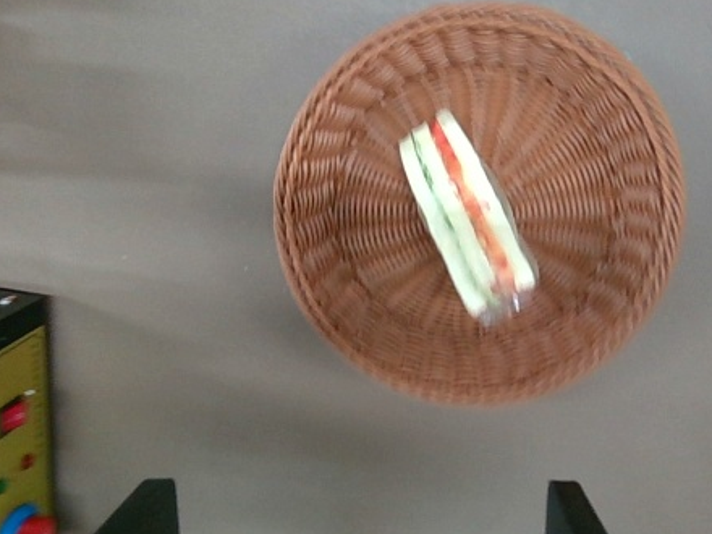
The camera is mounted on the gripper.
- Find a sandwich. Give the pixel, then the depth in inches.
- x=466, y=224, 16.0 in
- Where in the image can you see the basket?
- x=335, y=272
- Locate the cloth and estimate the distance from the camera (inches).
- I can't see the cloth here.
